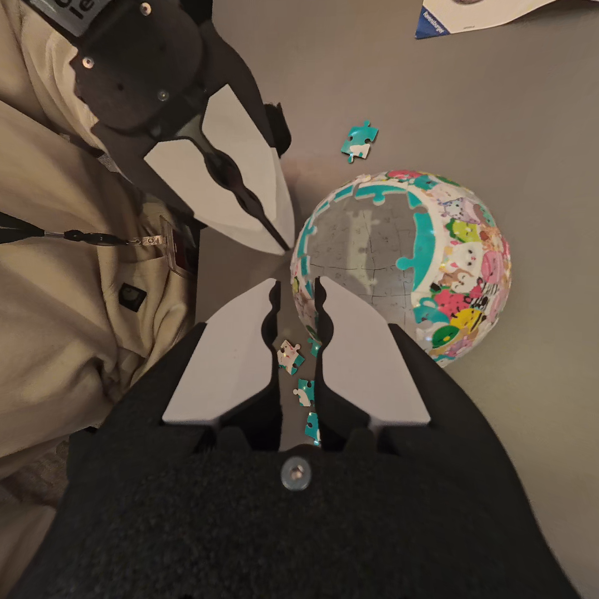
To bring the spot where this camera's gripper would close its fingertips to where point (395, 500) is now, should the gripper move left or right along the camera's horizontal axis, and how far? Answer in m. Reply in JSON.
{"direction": "right", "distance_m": 0.018}

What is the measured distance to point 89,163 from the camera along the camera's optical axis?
1.134ft

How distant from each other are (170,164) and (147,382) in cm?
12.4

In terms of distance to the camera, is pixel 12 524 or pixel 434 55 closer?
pixel 434 55

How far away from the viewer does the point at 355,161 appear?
0.822 feet

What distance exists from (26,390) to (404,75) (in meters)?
0.497

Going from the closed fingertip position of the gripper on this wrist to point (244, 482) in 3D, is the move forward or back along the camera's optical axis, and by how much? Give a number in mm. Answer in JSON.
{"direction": "back", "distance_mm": 96}

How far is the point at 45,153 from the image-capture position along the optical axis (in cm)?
28.8

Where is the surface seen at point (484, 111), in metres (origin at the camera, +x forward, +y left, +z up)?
(0.208, -0.153, 0.155)

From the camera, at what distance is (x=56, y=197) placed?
29.9 centimetres

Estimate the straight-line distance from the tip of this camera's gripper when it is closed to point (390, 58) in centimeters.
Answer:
25.3

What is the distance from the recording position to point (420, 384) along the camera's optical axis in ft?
0.235

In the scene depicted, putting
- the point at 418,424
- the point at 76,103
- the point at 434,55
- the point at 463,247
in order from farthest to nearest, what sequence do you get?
1. the point at 76,103
2. the point at 434,55
3. the point at 463,247
4. the point at 418,424

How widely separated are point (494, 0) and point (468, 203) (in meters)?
0.230

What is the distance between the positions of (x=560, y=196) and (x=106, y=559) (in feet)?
0.966

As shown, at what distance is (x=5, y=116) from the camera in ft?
0.858

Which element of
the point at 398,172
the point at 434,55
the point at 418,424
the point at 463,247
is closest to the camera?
the point at 418,424

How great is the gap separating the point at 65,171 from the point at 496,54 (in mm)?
456

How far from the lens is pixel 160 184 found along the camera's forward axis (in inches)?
5.57

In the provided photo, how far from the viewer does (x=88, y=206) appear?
1.054ft

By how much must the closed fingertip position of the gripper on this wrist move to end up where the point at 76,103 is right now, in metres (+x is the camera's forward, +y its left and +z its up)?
(0.125, 0.237, 0.200)

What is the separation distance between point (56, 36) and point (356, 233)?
37.1 cm

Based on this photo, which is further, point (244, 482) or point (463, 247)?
point (463, 247)

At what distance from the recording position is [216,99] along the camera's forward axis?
137 mm

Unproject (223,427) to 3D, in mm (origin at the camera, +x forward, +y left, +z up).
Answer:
(62, 19, -32)

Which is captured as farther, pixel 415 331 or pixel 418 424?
pixel 415 331

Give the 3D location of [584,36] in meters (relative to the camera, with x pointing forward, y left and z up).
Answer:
(0.183, -0.208, 0.191)
